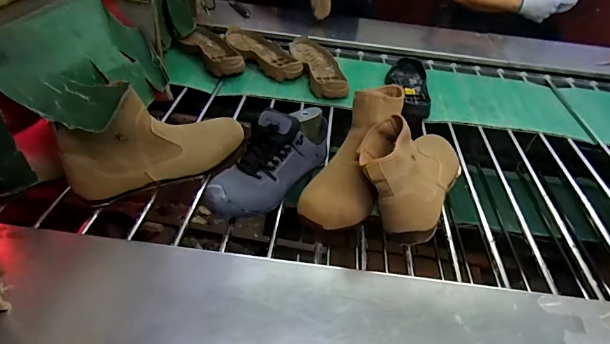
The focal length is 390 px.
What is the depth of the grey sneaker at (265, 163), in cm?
64.9
